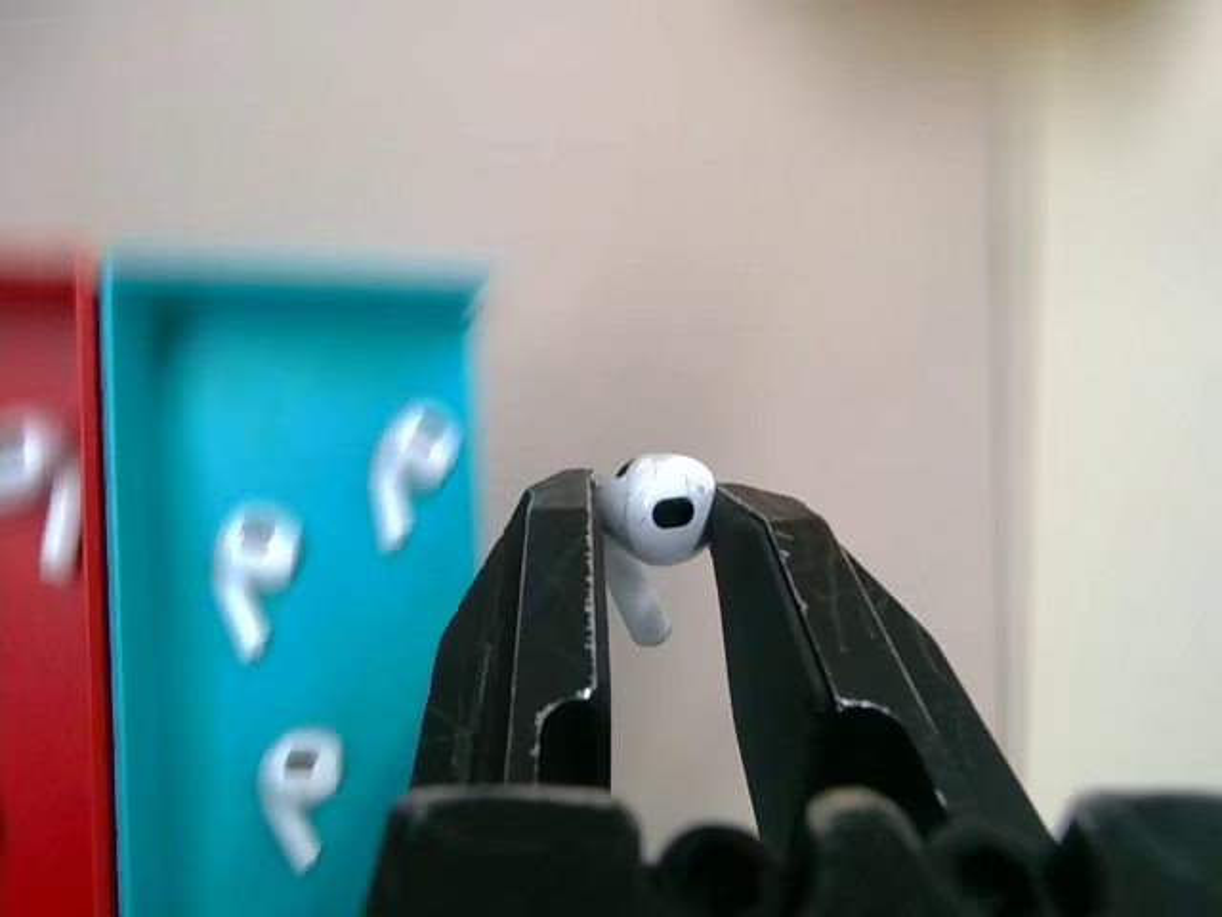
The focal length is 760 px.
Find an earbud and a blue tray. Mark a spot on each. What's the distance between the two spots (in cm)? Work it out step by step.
Earbud: pixel (302, 765), depth ~ 17.3 cm
Blue tray: pixel (256, 381), depth ~ 17.0 cm
Gap across the image ~ 8.9 cm
Depth gap = 17.3 - 17.0 = 0.3 cm
Distance = sqrt(gap across the image**2 + depth gap**2) = sqrt(8.9**2 + 0.3**2) = 8.9 cm
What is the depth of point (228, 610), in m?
0.165
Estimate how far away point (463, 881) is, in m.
0.043
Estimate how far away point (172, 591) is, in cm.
16.2
